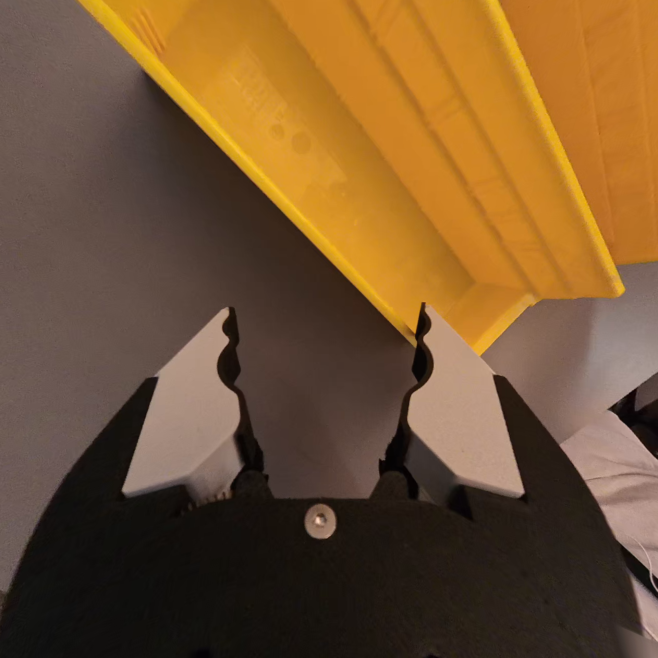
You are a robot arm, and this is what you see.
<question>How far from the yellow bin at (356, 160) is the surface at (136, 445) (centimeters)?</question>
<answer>Estimated: 20.6 centimeters.</answer>
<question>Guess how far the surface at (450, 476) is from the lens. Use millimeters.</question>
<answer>61 millimeters or so.</answer>
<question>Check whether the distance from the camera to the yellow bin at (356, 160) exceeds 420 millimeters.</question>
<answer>nope</answer>
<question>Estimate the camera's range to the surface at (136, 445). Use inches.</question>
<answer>It's about 2.7 inches away.</answer>
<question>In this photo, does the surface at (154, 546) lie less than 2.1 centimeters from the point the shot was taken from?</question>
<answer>nope</answer>
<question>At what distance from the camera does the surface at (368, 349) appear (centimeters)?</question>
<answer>That's 24.3 centimeters.</answer>
